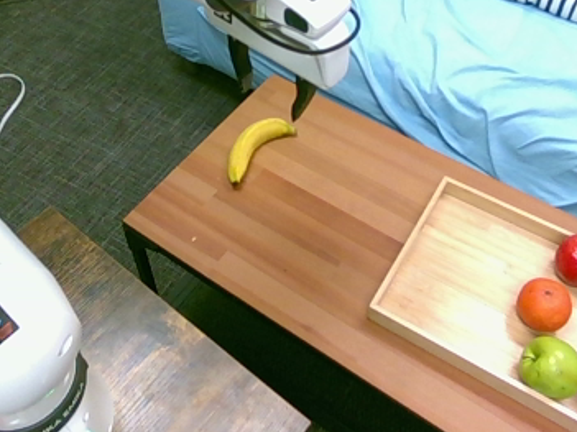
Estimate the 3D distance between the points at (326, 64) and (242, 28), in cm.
13.0
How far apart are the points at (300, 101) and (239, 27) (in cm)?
12.0
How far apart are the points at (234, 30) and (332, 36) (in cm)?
15.1
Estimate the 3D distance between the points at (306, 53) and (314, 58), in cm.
1.2
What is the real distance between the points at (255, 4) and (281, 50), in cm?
16.2
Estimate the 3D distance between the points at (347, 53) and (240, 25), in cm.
14.1
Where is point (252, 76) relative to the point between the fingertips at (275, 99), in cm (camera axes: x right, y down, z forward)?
-3.1, -3.1, 0.5
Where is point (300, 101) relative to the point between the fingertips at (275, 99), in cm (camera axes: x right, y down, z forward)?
3.0, 0.4, -5.7
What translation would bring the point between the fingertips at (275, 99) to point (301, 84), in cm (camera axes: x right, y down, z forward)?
3.0, -1.5, -8.1
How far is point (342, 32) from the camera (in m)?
0.74
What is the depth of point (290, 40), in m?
0.77
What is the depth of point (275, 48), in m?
0.79
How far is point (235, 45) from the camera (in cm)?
85.8
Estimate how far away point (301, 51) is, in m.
0.76
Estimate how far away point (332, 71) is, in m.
0.75
